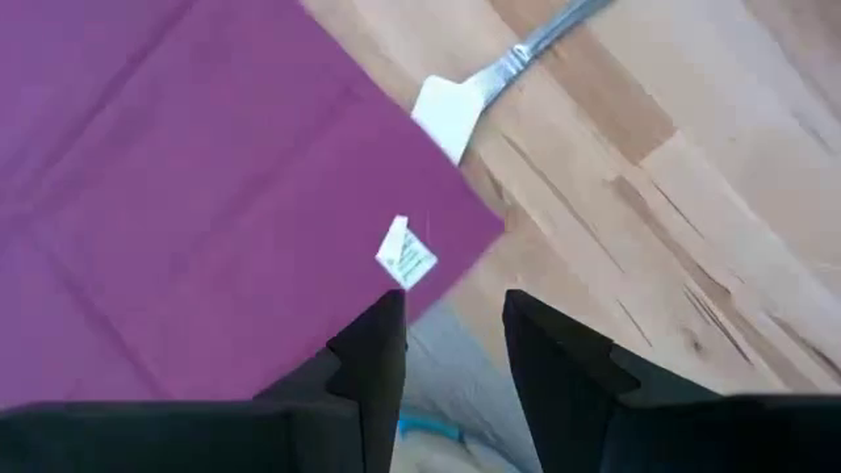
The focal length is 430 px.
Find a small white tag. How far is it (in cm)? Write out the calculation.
Location: (415, 260)
Edge pixels: (386, 234), (423, 275)
Size in pixels = sqrt((423 - 386)^2 + (275 - 234)^2) = 55 px
Actual size ≈ 3.1 cm
Distance = focal length * actual size / size in pixels = 430 * 3.1 / 55 = 24.2 cm
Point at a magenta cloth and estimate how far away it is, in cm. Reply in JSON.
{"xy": [217, 163], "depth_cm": 25.9}
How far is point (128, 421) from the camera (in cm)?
3.4
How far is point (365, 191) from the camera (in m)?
0.25
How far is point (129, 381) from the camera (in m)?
0.27
